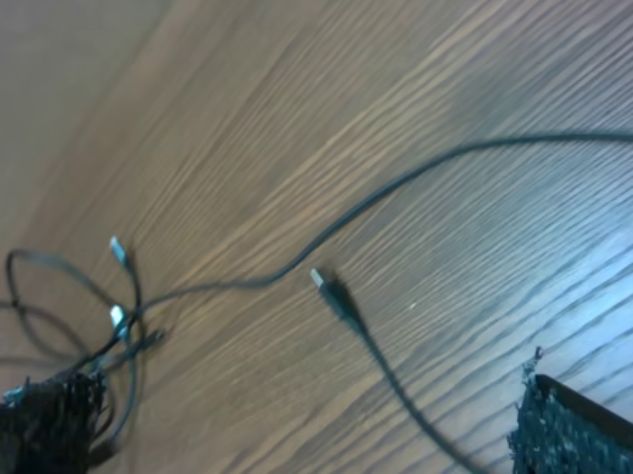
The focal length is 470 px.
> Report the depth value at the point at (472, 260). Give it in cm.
25.4cm
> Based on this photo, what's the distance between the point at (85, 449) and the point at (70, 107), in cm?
69.5cm
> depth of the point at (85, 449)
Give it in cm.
9.0cm
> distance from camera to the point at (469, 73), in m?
0.281m
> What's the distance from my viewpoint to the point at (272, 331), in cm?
33.8cm
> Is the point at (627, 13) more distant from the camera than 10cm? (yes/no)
Yes
